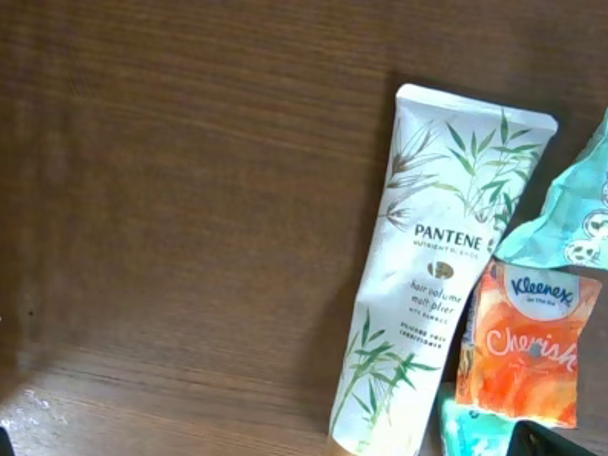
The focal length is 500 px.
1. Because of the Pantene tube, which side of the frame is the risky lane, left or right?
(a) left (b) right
(b) right
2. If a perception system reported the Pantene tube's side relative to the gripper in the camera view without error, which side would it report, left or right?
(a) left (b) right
(b) right
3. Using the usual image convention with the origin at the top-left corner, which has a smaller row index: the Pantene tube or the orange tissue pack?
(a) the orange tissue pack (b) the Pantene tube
(b) the Pantene tube
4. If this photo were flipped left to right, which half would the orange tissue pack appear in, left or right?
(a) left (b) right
(a) left
